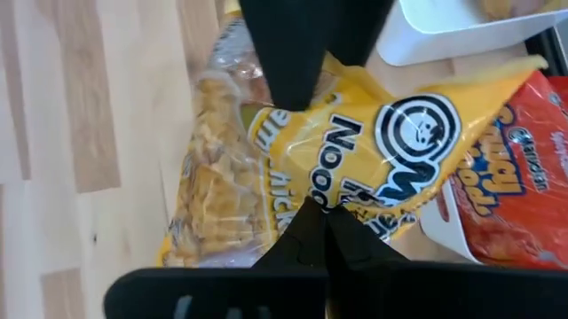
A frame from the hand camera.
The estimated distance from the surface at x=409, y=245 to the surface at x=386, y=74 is 19.6 cm.
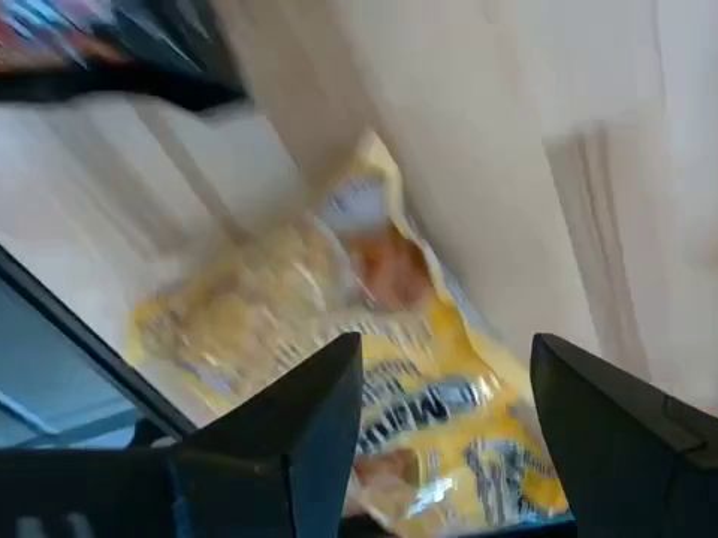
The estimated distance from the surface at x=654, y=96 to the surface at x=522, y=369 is 11.2 cm.
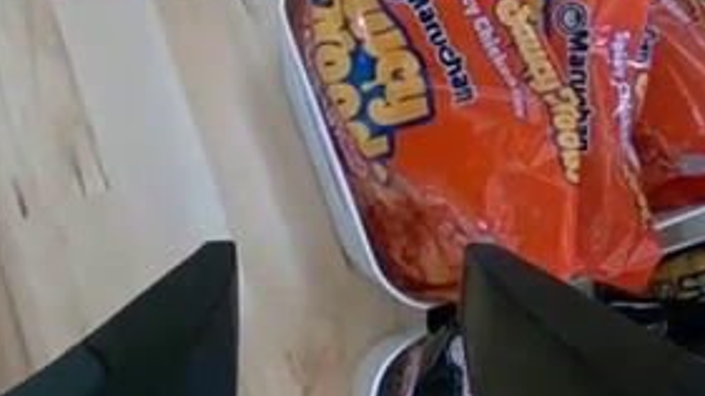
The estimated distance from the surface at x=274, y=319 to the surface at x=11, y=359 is 11.2 cm.
